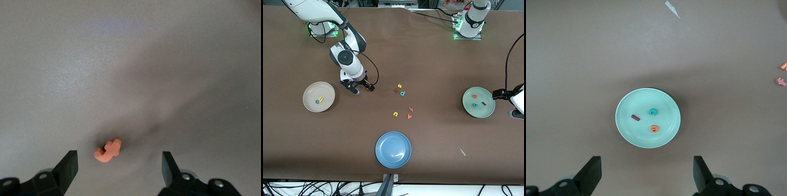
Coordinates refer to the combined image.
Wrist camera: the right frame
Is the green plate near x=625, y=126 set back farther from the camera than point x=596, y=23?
Yep
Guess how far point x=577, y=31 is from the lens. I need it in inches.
17.2 in or so.
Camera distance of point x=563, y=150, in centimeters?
Estimated at 54.5 cm.
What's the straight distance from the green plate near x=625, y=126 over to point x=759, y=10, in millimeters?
About 497 mm.
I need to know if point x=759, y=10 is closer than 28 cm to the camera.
Nope
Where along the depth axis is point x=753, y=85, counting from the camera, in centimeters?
About 47.0 cm from the camera.
